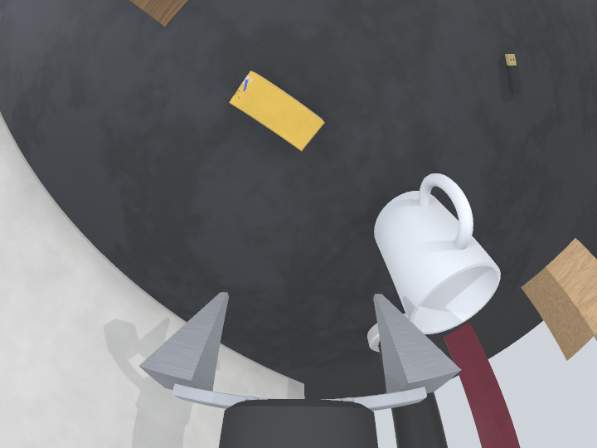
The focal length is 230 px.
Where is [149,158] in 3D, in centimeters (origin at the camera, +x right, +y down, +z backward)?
(-13.9, -6.1, -18.2)

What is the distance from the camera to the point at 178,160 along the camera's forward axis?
186 mm

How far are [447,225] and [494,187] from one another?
0.417 feet

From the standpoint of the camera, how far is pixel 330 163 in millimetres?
191

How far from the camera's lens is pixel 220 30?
0.129m

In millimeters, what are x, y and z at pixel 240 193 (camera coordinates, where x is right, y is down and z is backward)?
(-52, -27, -205)

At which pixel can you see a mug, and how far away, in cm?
[435,256], 13.7 cm

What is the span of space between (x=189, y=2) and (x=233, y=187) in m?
0.171

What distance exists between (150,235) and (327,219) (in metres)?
0.196

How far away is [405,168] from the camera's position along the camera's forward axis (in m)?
0.192

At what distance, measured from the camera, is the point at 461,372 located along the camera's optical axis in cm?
90.2

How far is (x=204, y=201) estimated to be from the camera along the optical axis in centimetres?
20.8

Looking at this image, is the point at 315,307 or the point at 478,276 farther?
the point at 315,307

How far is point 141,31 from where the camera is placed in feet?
0.388

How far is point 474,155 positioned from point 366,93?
13.0 cm

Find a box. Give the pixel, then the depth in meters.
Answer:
[277, 110], 0.143 meters

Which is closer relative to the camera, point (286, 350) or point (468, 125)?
point (468, 125)

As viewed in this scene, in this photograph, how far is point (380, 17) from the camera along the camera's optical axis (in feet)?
0.402

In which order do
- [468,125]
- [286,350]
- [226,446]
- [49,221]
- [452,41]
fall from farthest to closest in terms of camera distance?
1. [286,350]
2. [49,221]
3. [468,125]
4. [452,41]
5. [226,446]
